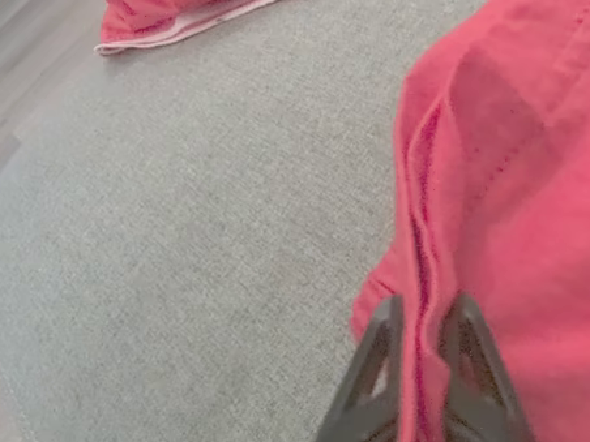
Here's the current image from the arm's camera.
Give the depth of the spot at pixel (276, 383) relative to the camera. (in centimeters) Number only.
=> 20.2
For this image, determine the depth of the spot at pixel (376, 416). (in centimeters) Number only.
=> 7.6
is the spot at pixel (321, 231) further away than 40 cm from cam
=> No
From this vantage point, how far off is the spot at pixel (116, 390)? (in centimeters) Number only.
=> 25.7
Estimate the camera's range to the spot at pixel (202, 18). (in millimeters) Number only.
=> 362
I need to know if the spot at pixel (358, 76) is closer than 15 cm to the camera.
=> No
